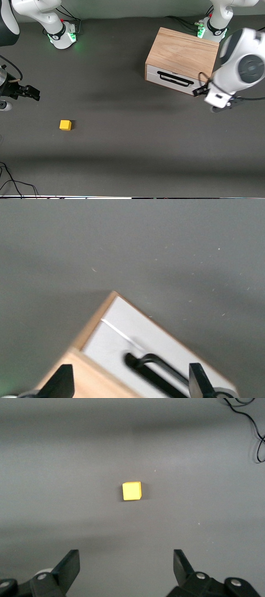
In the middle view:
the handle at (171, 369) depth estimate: 13.0in.
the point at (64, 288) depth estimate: 18.9in.
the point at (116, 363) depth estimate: 12.1in.
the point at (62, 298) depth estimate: 19.4in.
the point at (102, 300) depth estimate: 18.7in.
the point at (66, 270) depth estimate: 18.3in.
